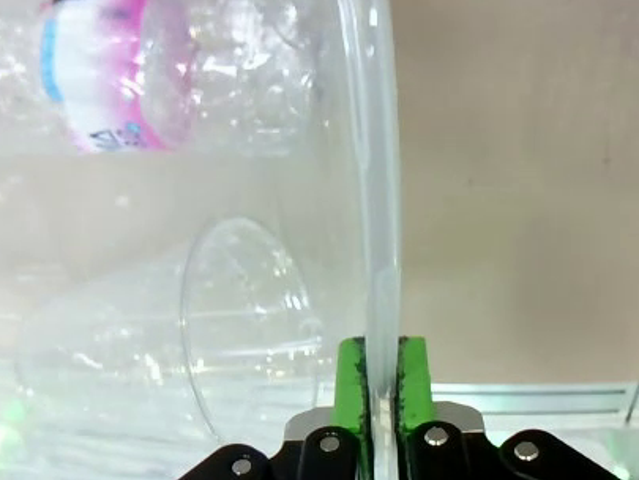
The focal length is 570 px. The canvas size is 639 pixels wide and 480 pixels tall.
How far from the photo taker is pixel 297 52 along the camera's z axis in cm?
25.5

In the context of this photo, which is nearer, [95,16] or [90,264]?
[95,16]

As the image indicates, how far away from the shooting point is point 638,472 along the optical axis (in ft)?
1.929

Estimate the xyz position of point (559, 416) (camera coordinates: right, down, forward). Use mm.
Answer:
(270, 202, 592)

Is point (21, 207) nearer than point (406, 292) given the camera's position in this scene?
Yes

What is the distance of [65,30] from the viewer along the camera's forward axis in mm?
244

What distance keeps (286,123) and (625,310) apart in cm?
26.5

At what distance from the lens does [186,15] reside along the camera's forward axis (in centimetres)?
24.9

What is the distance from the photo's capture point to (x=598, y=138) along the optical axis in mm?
309

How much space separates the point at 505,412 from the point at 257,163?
46.0 centimetres

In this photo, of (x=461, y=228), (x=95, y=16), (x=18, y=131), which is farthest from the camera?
(x=461, y=228)

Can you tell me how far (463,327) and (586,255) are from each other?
9.7 centimetres

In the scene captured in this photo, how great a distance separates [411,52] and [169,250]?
17.3cm

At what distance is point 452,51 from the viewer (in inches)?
11.83

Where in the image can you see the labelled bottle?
[133,76]

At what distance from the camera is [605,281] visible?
13.79 inches

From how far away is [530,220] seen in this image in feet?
1.109

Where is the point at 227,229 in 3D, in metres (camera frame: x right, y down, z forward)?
(-0.049, -0.005, 0.303)
